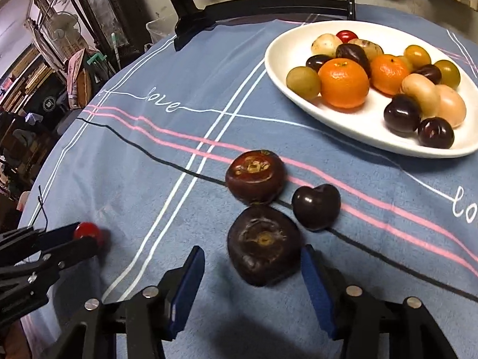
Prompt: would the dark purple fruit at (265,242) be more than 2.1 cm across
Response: Yes

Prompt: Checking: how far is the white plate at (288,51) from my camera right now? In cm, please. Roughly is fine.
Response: Roughly 21 cm from the viewpoint.

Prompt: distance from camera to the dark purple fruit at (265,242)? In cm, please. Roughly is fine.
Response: About 12 cm from the camera.

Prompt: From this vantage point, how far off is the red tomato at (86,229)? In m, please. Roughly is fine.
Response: 0.14 m, roughly.

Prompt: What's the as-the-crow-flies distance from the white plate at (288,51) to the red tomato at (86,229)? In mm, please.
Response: ~280 mm

